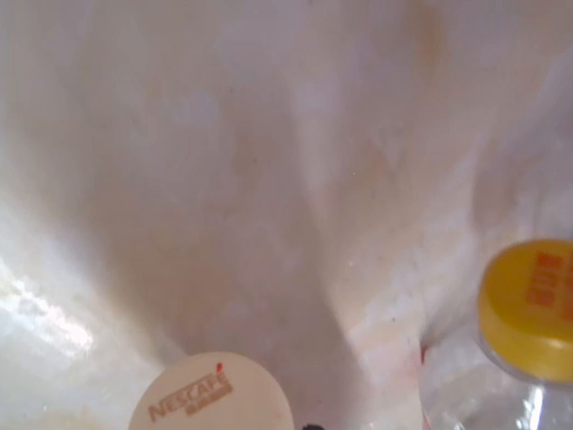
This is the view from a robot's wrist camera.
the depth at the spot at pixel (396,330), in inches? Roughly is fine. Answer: about 6 inches
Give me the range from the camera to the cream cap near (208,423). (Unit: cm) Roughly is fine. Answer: about 7 centimetres
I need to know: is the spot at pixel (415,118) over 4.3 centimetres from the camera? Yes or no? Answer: yes
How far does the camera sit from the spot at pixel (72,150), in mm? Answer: about 62 millimetres
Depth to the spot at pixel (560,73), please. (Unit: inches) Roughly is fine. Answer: about 4 inches
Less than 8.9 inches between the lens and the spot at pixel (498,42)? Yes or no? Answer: yes
